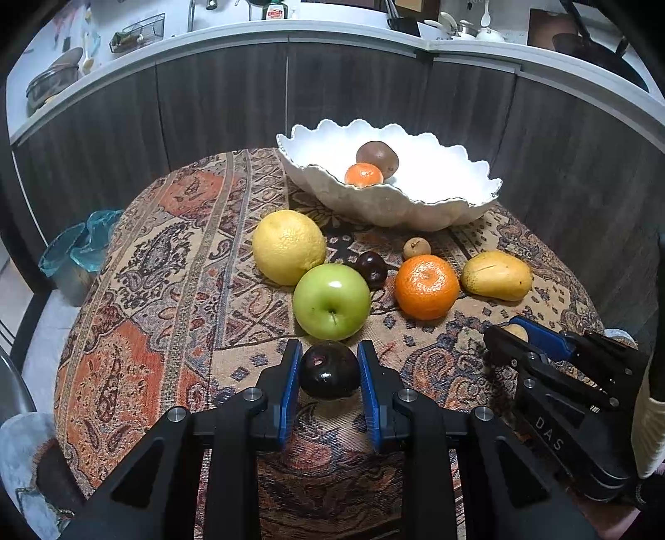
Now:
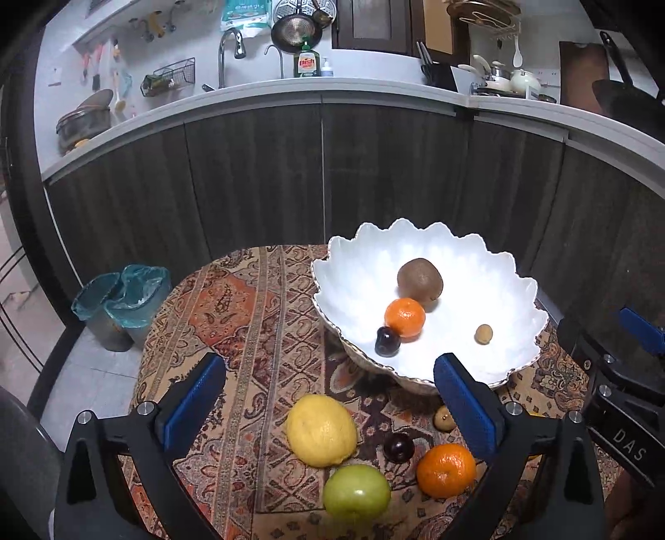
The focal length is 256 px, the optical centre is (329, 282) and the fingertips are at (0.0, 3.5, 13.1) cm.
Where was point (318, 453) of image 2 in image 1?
[286, 251]
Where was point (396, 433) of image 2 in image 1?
[366, 252]
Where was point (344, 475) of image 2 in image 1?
[316, 271]
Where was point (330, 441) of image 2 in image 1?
[299, 235]
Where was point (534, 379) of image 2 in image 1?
[498, 243]
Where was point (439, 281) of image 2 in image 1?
[395, 157]
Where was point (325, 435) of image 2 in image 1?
[294, 226]
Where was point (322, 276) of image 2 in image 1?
[288, 147]
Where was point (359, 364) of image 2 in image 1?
[327, 200]
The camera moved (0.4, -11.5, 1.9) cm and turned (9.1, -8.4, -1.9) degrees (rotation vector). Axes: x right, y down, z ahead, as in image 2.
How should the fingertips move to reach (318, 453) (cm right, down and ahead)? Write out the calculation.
Match in image 1: (286, 251)
Lens distortion: too large to triangulate
Estimated depth ≈ 15.0 cm
Right of the camera ≈ -0.8 cm
Down from the camera ≈ 12.0 cm
From the fingertips = (right, down, depth) − fingertips = (-0.8, 12.0, 15.0) − (0.0, 3.5, 13.1) = (-0.8, 8.5, 1.9) cm
Between the fingers? no
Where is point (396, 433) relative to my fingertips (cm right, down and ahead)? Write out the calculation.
Match in image 1: (366, 252)
Lens distortion: too large to triangulate
Estimated depth ≈ 17.9 cm
Right of the camera ≈ 5.5 cm
Down from the camera ≈ 12.5 cm
From the fingertips = (right, down, depth) − fingertips = (5.5, 12.5, 17.9) − (0.0, 3.5, 13.1) = (5.5, 9.0, 4.8) cm
Between the fingers? no
